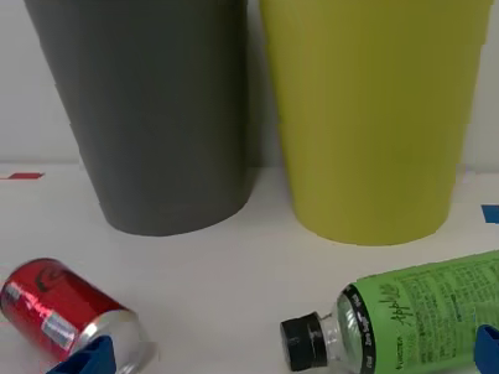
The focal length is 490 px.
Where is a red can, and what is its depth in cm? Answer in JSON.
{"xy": [60, 305], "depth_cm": 30.4}
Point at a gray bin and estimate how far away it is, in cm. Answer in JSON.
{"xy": [155, 98], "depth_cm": 40.7}
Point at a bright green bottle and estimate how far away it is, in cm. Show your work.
Location: (464, 306)
Edges: (431, 262), (453, 369)
Span in pixels = sqrt((453 - 431)**2 + (369 - 262)**2) = 109 px
True span ~ 6.4 cm
Distance from the camera = focal length * true span / span in pixels = 490 * 6.4 / 109 = 28.8 cm
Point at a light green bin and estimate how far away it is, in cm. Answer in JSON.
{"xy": [373, 98], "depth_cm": 36.4}
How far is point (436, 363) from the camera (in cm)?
27.5
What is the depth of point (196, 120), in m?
0.431
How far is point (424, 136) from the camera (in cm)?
38.5
